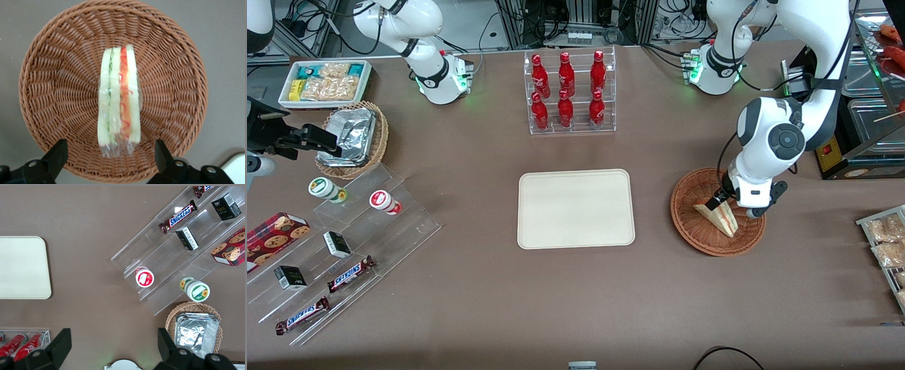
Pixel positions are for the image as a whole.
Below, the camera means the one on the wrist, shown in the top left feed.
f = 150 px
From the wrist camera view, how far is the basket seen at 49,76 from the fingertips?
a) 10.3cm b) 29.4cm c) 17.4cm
c
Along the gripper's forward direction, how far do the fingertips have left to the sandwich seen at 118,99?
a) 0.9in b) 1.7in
a
